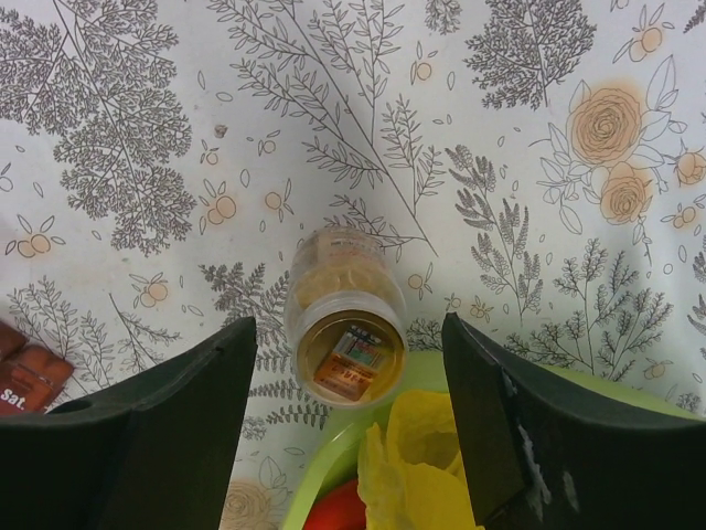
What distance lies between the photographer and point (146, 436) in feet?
0.231

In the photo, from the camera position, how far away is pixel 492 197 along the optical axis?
229 mm

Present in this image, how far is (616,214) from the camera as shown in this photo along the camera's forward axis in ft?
0.782

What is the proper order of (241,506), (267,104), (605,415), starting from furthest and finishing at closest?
(241,506) → (267,104) → (605,415)

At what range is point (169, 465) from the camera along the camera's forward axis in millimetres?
79

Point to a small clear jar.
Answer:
(344,320)

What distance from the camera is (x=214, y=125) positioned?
20.7 centimetres

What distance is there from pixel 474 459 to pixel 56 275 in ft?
0.728

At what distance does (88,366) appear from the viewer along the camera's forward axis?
0.790 feet

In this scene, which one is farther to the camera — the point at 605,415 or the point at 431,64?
the point at 431,64

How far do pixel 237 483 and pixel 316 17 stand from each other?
269mm

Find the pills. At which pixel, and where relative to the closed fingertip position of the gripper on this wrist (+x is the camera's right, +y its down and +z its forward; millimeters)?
(342, 271), offset (-3, -19, 16)

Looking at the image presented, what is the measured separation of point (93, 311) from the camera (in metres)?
0.231

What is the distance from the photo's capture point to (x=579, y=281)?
249 millimetres

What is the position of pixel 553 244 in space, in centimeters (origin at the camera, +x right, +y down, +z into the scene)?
(11.2, -1.4, 24.1)

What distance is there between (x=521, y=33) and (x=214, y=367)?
20.4cm

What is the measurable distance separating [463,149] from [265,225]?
4.28 inches

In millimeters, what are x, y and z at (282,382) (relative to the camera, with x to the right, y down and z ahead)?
(-41, 66, 254)

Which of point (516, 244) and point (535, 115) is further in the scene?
point (516, 244)
